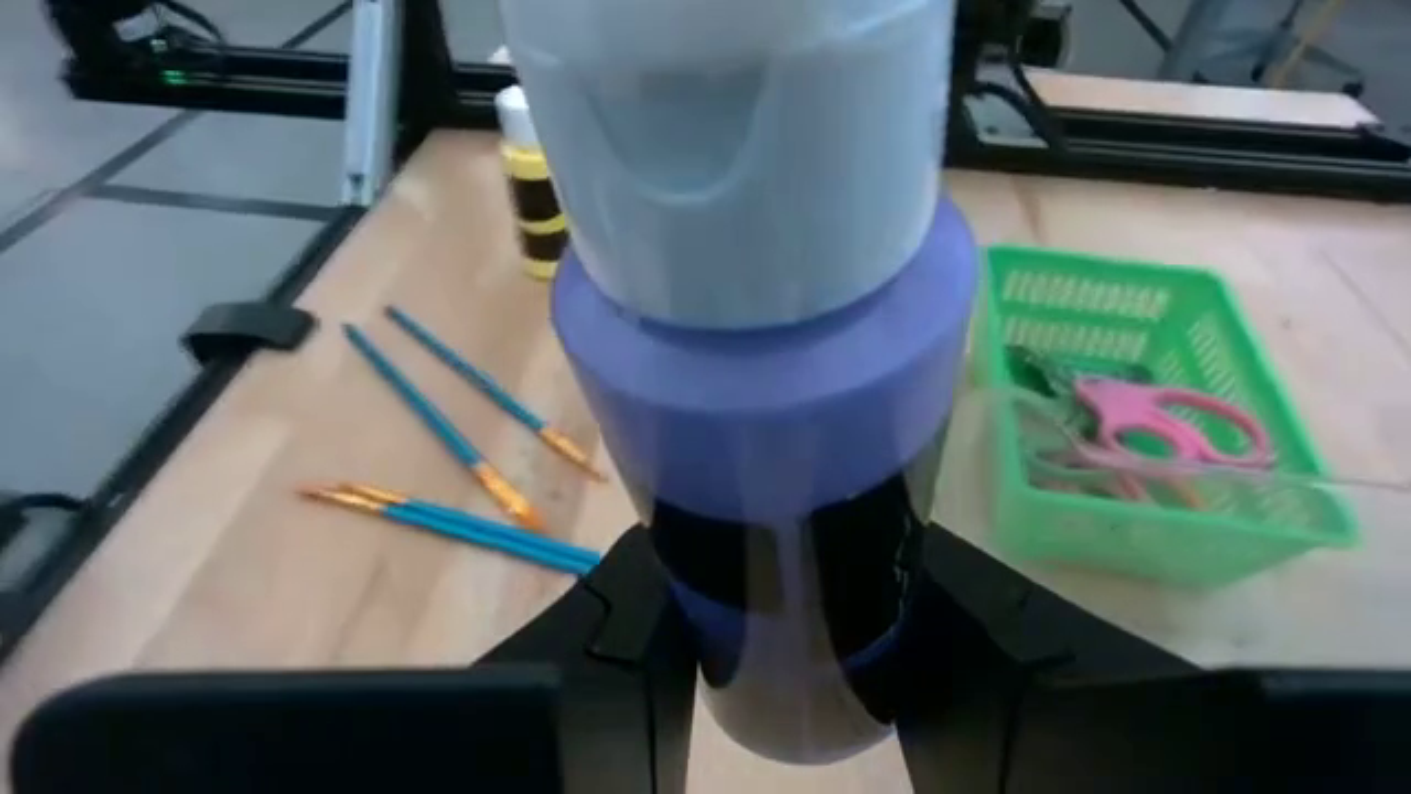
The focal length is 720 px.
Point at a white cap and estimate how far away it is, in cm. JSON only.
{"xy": [516, 140], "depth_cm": 35.1}
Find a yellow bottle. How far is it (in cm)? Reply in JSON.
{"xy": [541, 219], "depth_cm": 37.8}
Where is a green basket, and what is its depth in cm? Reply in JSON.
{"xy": [1105, 312], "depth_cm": 34.8}
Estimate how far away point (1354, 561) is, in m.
0.291
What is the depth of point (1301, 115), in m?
0.558
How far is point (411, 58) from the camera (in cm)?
48.5
